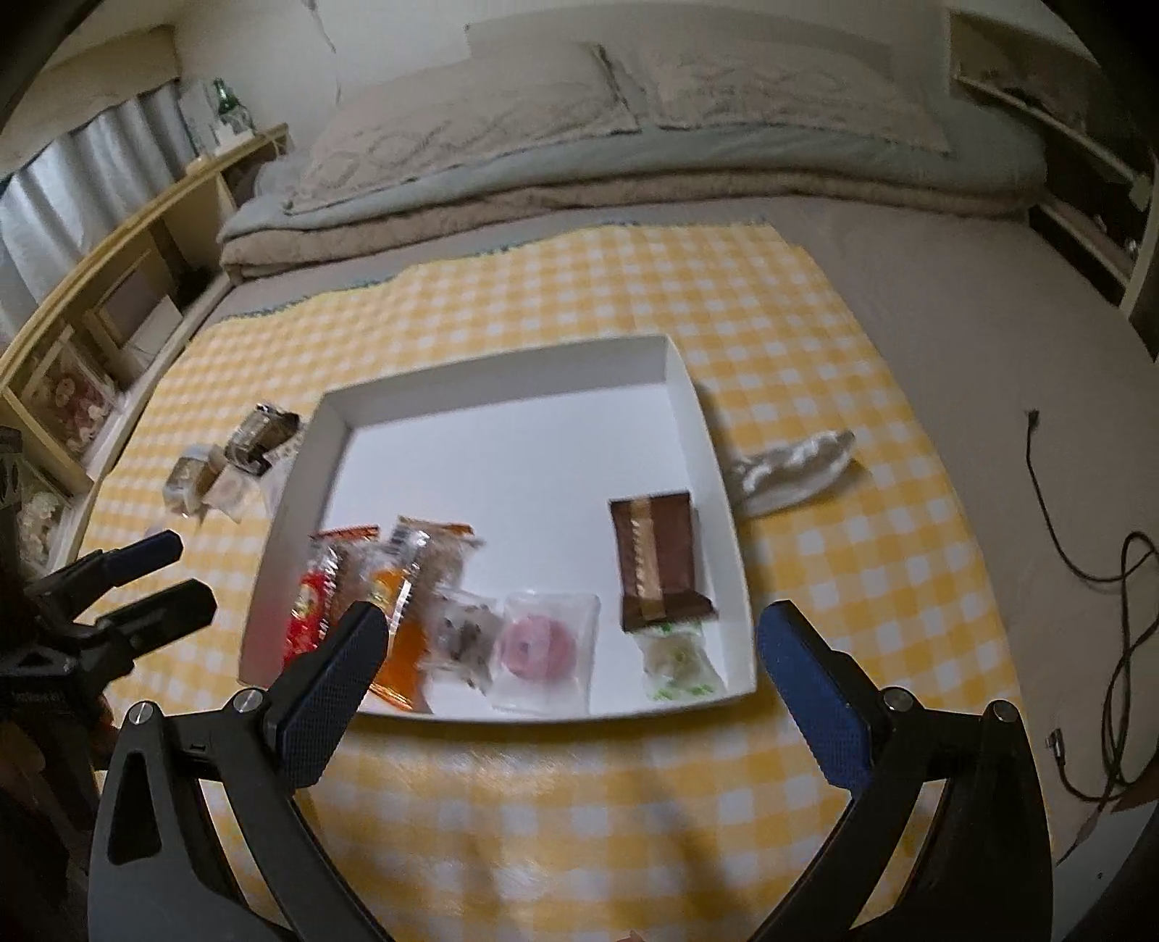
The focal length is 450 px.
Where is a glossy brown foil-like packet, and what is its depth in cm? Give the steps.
Location: (653, 527)
Edges: (619, 566), (694, 552)
Size in the image = √((694 − 619)² + (566 − 552)²) = 76 px
Actual size ≈ 4.7 cm
Distance from the camera = focal length × actual size / size in the image = 450 × 4.7 / 76 = 27.8 cm
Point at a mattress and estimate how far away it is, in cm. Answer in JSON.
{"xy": [927, 279], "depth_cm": 44.8}
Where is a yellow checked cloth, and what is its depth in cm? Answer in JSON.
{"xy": [674, 829], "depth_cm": 18.2}
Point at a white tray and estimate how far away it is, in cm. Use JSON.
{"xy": [521, 446], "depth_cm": 35.4}
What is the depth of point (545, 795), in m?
0.204
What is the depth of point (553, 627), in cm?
26.1
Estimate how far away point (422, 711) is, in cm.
24.0
